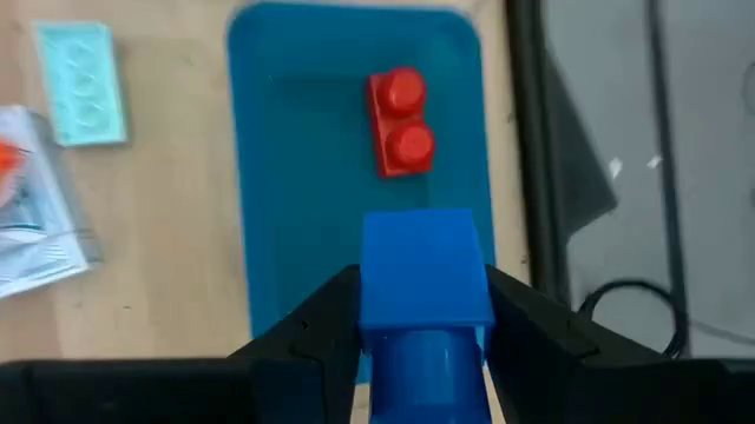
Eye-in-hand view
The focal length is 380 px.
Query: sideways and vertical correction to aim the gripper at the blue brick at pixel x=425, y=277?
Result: Right 0.0 centimetres; up 1.0 centimetres
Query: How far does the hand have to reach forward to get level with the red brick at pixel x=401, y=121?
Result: 13.8 centimetres
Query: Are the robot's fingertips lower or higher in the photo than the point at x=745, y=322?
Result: Higher
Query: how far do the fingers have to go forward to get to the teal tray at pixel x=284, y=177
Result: 13.5 centimetres
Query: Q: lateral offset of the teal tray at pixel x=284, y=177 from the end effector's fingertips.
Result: Left 7.0 centimetres
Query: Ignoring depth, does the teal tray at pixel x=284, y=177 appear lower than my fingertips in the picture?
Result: No
